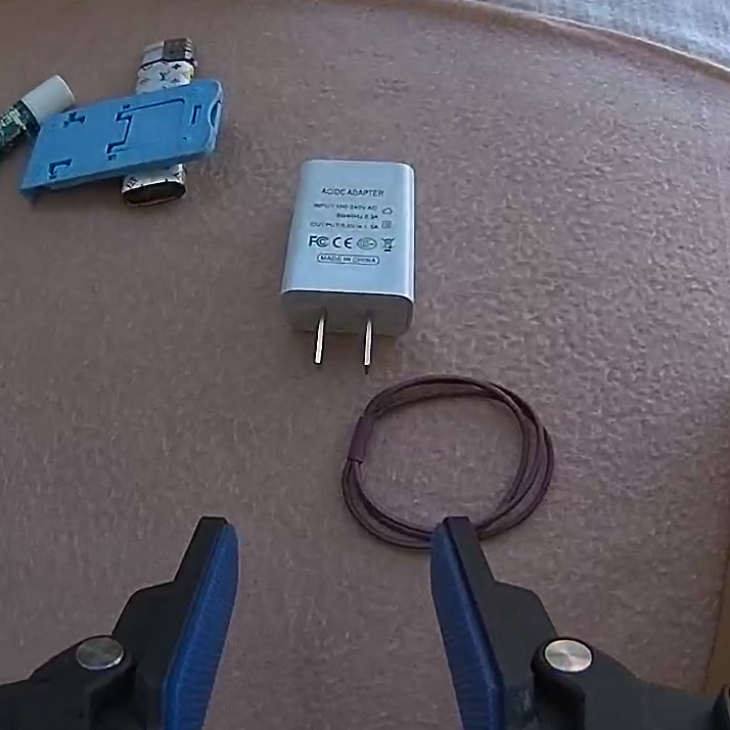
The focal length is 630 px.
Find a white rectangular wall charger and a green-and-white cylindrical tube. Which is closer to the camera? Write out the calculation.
White rectangular wall charger: at (348, 269), depth: about 16.5 cm
Green-and-white cylindrical tube: at (52, 94), depth: about 22.0 cm
Depths: 16.5 < 22.0
Closer: white rectangular wall charger
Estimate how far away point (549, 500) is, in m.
0.161
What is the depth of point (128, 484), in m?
0.170
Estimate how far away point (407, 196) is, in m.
0.175
